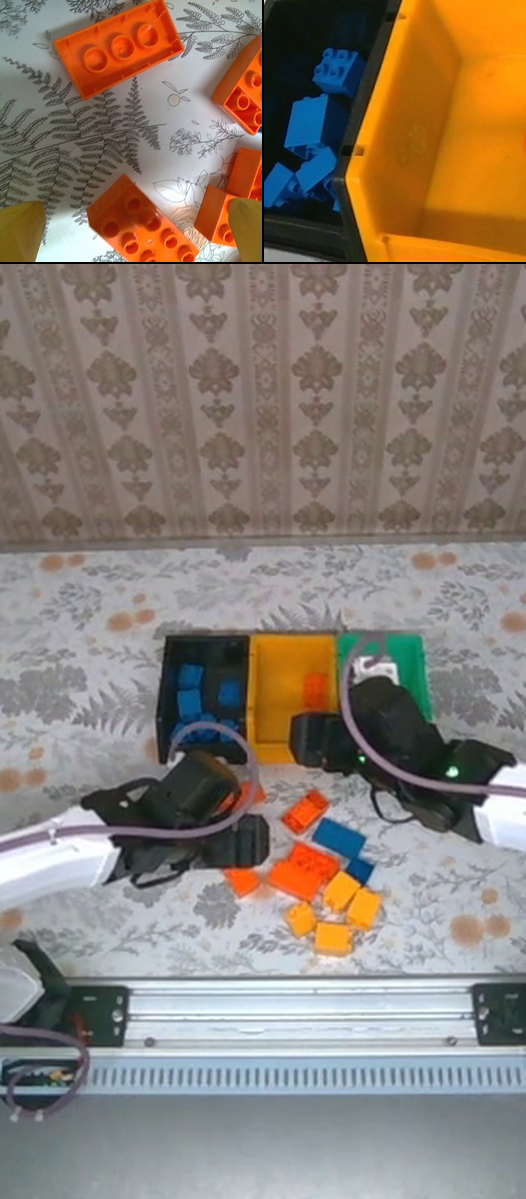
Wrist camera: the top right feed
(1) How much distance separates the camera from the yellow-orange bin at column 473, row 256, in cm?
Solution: 21.3 cm or so.
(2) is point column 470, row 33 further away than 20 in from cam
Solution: no
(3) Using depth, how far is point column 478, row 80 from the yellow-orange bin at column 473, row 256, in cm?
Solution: About 14.2 cm.
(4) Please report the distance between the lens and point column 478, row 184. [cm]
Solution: Point column 478, row 184 sits about 27.4 cm away.
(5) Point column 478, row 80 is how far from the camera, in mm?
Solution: 311 mm.
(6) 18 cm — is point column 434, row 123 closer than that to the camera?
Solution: no
